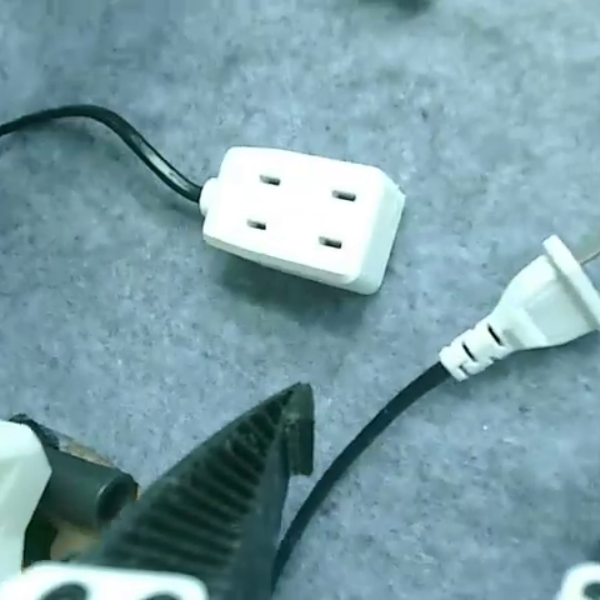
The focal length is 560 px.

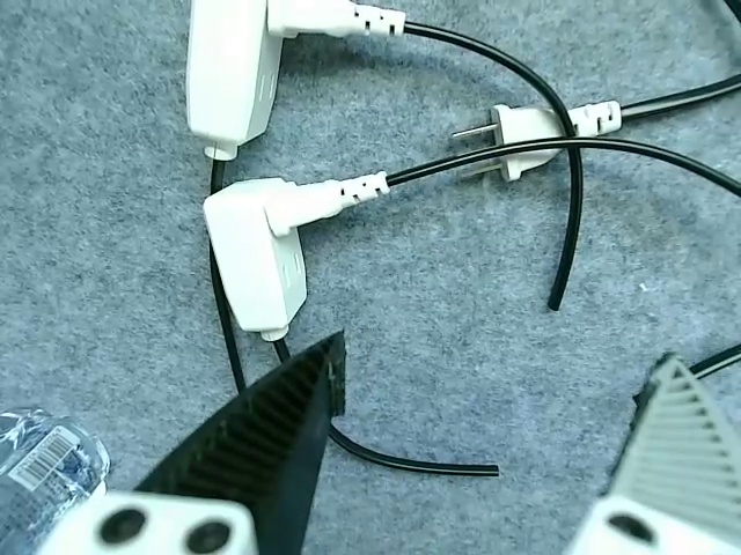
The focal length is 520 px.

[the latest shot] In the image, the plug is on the left.
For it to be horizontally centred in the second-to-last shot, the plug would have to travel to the left.
